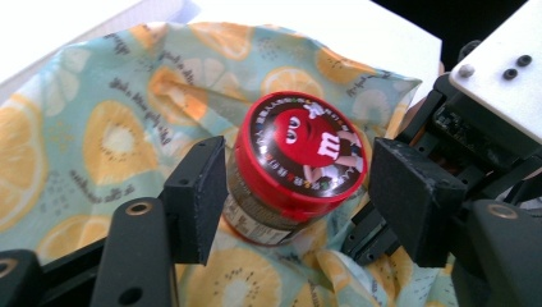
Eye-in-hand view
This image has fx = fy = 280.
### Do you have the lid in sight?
Yes

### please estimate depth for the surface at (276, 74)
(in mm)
The camera is separated from the surface at (276, 74) by 183 mm.

